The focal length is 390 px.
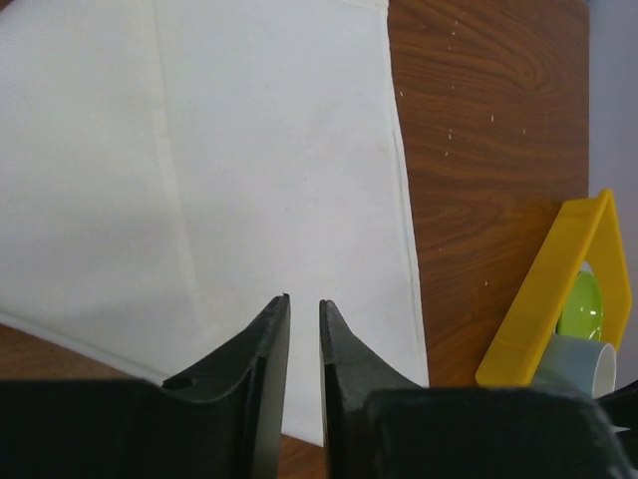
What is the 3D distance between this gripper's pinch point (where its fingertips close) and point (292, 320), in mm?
136

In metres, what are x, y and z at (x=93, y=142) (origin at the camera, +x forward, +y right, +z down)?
(0.195, -0.118, -0.051)

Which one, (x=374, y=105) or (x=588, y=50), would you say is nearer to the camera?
(x=374, y=105)

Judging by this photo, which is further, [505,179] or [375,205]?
[505,179]

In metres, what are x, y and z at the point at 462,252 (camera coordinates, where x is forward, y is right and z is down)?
(0.423, 0.149, 0.011)

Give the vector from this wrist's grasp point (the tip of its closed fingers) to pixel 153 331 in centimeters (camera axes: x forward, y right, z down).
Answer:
(6.9, -8.9, 2.6)

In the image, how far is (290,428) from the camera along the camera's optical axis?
0.281 meters

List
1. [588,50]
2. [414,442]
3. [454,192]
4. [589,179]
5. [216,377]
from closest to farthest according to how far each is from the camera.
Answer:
1. [414,442]
2. [216,377]
3. [454,192]
4. [588,50]
5. [589,179]

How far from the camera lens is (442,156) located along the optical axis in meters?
0.393

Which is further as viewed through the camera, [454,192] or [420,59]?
[454,192]

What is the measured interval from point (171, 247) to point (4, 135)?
0.091 metres

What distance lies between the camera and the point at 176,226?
0.224 m

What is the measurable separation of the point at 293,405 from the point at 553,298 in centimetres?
34.6

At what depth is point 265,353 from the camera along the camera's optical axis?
0.091m

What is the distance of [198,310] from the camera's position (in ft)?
0.769

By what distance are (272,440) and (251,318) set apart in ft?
0.529

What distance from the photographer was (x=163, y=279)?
0.220m

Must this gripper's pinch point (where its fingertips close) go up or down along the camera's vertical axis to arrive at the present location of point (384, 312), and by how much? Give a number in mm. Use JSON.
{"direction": "down", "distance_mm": 37}

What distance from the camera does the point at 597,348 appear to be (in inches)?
16.36

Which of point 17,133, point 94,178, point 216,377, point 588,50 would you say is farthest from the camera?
point 588,50

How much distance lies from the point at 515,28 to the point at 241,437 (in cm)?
58.1

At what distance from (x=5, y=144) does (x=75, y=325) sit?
3.55 inches

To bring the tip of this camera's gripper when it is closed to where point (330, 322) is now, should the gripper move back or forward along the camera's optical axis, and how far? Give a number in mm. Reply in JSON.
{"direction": "back", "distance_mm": 33}

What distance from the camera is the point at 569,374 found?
41.5 centimetres

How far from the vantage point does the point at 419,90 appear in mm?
367

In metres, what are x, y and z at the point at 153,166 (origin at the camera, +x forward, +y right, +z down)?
(0.215, -0.096, -0.042)

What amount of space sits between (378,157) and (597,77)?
62.7 centimetres
